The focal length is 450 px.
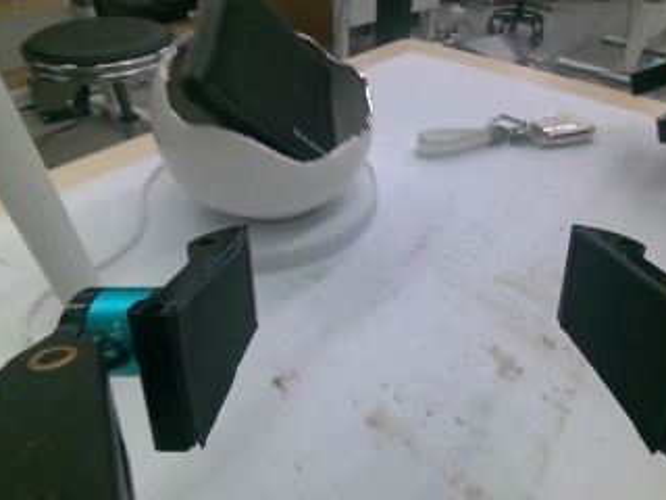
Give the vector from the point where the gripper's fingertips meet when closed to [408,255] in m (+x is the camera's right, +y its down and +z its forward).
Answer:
(0.032, -0.004, 0.184)

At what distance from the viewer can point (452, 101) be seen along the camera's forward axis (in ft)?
1.637

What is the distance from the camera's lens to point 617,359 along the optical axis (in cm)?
8.3

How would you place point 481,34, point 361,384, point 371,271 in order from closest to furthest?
point 361,384
point 371,271
point 481,34

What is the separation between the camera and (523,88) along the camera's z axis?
0.532 metres

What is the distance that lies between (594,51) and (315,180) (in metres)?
3.104

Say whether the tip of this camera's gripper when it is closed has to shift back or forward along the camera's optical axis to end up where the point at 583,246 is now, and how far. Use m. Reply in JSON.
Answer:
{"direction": "back", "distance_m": 0.019}

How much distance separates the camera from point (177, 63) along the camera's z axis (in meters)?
0.262

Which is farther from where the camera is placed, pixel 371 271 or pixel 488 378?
pixel 371 271

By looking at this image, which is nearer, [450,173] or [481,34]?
[450,173]

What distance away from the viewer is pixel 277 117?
9.99 inches

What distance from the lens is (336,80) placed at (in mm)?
314

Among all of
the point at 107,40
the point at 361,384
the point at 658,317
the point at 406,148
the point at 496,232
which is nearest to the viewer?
the point at 658,317

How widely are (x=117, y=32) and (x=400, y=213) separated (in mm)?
1057

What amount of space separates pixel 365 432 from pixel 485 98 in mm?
425

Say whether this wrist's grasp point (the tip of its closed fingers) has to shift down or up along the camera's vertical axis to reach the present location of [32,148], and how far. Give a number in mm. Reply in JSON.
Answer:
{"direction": "up", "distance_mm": 49}

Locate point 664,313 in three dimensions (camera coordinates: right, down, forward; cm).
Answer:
(5.4, 1.0, 6.9)

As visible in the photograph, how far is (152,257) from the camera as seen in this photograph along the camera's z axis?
0.280 m

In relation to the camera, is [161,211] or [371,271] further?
[161,211]

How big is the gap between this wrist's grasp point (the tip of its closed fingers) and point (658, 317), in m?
0.055

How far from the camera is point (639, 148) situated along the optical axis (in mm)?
415

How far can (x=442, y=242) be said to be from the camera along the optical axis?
306mm

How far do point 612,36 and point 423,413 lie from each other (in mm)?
3524

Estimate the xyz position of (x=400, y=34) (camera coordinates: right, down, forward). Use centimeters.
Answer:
(21.6, -68.3, 141.6)

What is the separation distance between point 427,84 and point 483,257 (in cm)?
31.6

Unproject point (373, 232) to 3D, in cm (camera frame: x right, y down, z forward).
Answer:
(2.9, -1.2, 31.6)

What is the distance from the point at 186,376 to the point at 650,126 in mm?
546
